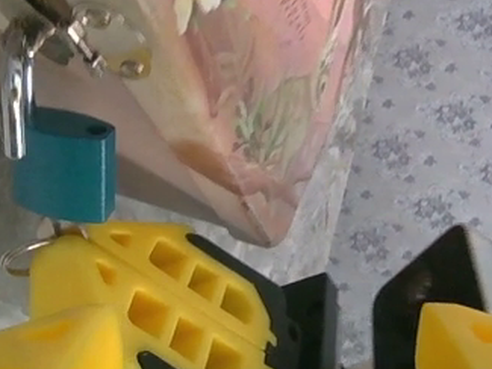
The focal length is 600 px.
<question>What is the remaining forward travel for the fingers to reach the teal padlock seen at <65, 173>?</question>
<answer>1.8 in</answer>
<question>Verify: TCP axis passes within 0.9 in of the teal padlock seen at <65, 173>.</question>
<answer>Nope</answer>
